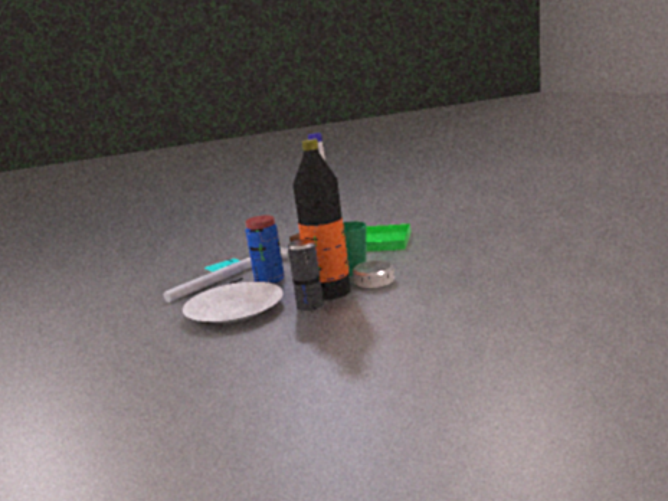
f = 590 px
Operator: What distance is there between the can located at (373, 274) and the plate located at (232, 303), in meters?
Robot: ~0.3 m
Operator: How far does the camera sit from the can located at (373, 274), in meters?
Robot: About 1.2 m from the camera.
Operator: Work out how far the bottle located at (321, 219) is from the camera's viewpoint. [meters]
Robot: Its depth is about 1.1 m.
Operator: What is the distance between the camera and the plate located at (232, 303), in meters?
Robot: That's 1.2 m.
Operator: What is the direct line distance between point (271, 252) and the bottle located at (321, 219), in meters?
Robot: It's about 0.2 m.
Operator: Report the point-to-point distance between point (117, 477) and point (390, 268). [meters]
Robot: My estimate is 0.7 m.
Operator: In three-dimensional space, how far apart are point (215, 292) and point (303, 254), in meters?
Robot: The distance is about 0.3 m.
